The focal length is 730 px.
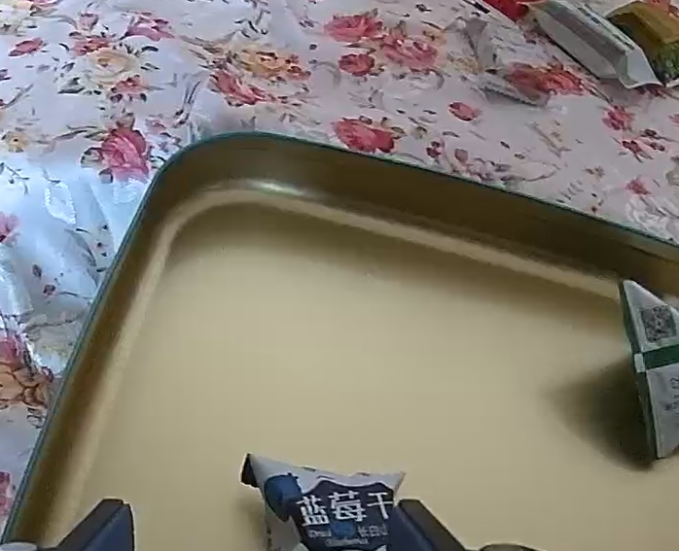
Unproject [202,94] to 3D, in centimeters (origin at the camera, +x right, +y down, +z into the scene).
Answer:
(-5.6, -7.6, 29.3)

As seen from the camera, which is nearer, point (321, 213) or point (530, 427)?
point (530, 427)

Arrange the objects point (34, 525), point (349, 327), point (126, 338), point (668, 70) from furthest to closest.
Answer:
point (668, 70) → point (349, 327) → point (126, 338) → point (34, 525)

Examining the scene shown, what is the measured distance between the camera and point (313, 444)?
233 mm

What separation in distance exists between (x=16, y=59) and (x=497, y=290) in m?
0.241

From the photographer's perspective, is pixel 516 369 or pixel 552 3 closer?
pixel 516 369

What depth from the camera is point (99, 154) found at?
0.919 ft

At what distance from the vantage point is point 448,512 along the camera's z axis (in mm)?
227

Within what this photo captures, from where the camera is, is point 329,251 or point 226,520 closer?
point 226,520

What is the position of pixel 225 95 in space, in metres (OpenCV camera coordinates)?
(-0.046, -0.076, 0.294)

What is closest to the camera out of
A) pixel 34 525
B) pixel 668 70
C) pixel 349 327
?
pixel 34 525

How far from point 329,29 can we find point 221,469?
0.751 feet

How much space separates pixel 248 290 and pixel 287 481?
8.8cm

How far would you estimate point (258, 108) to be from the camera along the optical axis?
29.2cm

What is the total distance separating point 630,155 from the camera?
328mm

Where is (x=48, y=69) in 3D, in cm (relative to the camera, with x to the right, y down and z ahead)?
(-13.2, -9.8, 30.8)

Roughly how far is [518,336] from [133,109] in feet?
0.602

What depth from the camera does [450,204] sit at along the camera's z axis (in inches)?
11.22

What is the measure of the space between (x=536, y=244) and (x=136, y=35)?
0.684 ft

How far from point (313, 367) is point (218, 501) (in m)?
0.059

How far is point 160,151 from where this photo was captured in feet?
0.936

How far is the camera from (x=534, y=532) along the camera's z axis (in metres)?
0.228

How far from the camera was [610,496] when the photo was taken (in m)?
0.240
